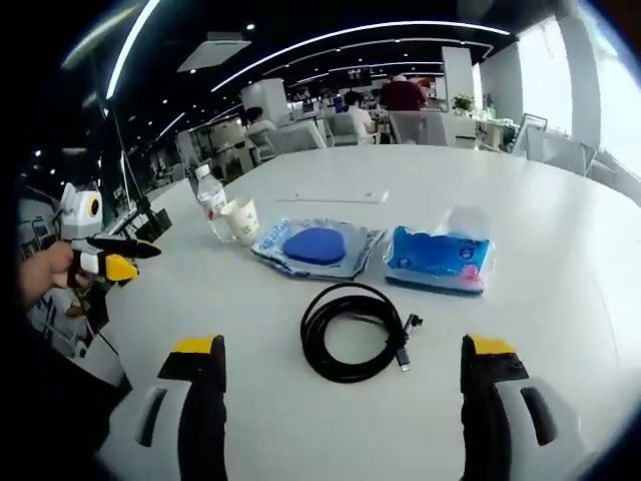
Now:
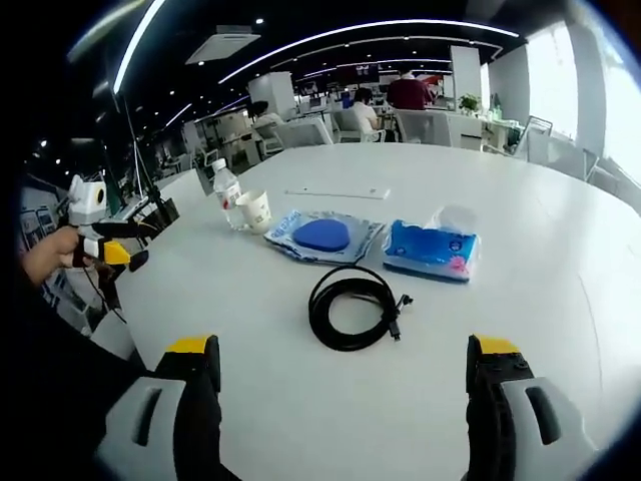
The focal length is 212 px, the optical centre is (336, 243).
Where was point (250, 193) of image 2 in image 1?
[237, 202]
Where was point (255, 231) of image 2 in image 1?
[243, 243]
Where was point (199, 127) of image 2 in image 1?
[193, 137]
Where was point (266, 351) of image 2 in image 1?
[256, 381]
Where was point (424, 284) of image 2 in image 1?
[433, 299]
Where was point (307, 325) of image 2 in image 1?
[301, 352]
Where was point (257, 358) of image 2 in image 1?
[246, 389]
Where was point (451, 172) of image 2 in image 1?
[451, 173]
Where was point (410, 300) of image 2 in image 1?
[419, 320]
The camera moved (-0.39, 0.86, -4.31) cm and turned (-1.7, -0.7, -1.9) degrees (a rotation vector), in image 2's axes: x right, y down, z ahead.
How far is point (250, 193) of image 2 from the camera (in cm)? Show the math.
Match in image 1: (237, 202)
Lens distortion: too large to triangulate
Depth ≈ 46.4 cm
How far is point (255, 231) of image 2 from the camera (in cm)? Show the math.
Match in image 1: (243, 243)
Lens distortion: too large to triangulate
Depth ≈ 46.4 cm
